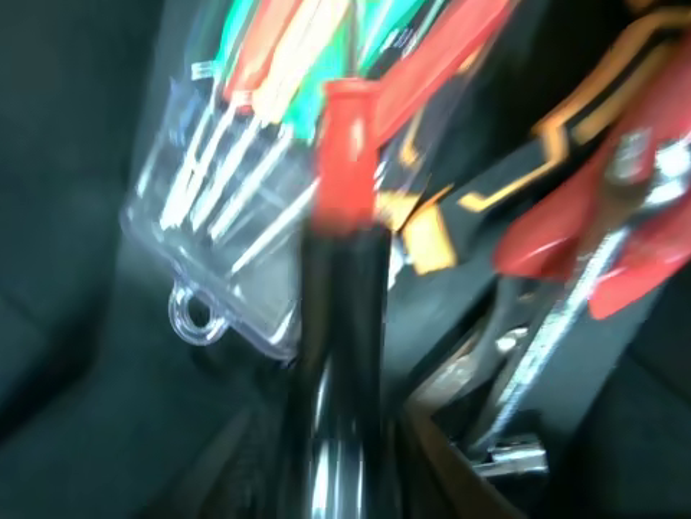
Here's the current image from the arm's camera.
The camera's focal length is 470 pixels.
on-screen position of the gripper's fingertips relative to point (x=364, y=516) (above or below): above
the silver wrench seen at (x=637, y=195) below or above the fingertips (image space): above
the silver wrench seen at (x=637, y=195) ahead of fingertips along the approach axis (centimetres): 2
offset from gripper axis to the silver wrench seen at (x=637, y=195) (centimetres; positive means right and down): 6, -4
